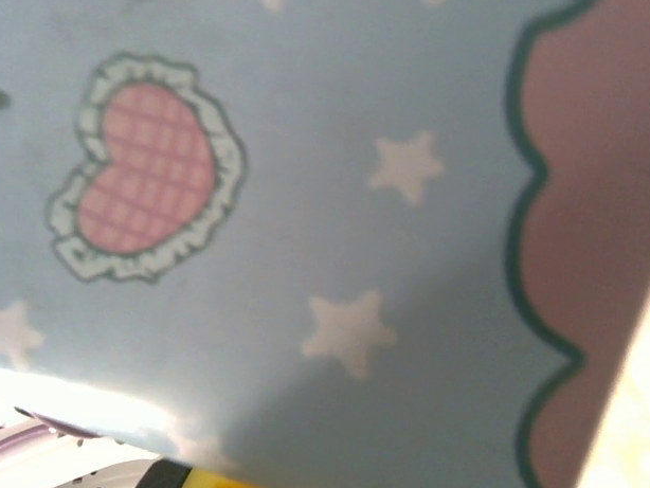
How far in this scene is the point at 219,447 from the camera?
0.187 feet

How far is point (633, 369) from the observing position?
13.1 centimetres

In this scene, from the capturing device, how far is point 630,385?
0.134 meters

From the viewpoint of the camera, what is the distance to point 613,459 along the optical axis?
0.475 ft

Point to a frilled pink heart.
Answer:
[147, 168]

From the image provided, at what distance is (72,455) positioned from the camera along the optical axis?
31.2 centimetres

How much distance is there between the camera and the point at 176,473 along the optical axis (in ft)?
0.193

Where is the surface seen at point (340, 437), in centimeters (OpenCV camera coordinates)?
(0.2, 2.6, 5.5)

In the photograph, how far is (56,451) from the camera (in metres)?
0.312

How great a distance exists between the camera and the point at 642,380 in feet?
0.423

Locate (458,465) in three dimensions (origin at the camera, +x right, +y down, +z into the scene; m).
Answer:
(0.018, 0.029, 0.054)
